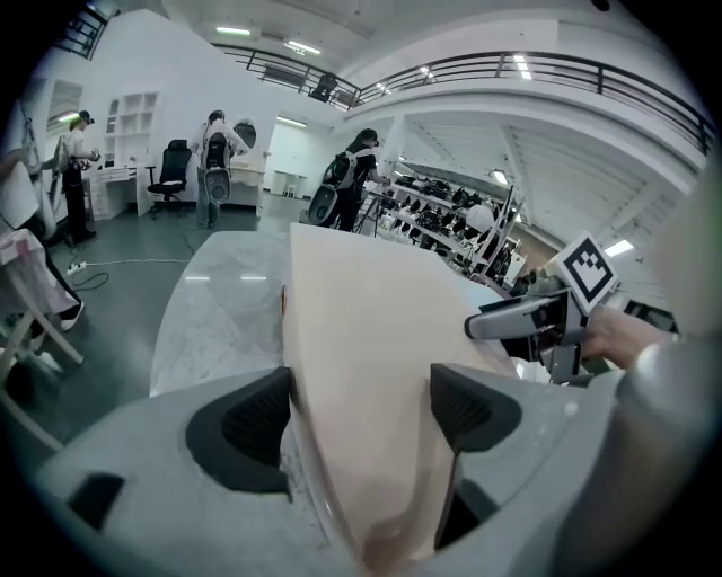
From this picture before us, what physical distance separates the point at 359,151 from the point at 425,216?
3.915ft

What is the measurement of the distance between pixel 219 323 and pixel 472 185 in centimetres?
270.2

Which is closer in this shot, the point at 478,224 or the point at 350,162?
the point at 478,224

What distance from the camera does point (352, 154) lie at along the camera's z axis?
146.9 centimetres

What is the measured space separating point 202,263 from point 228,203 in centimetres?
324.8

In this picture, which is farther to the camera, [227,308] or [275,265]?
[275,265]

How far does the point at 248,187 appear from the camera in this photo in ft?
7.595

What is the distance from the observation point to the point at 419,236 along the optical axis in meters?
2.947

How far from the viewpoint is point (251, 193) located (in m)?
2.396

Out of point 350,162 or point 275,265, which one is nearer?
point 275,265

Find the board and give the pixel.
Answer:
[361,372]

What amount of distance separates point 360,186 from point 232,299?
1.817 m

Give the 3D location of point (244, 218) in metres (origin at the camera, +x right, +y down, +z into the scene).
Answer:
(-1.846, -1.033, 2.287)

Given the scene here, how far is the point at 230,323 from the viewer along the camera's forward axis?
7.03 inches

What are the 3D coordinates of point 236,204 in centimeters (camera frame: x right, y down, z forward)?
(-223.1, -141.2, 248.6)

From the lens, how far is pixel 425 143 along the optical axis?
2.970 meters

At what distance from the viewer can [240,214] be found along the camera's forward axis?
7.733ft

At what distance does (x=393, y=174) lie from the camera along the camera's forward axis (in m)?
2.592
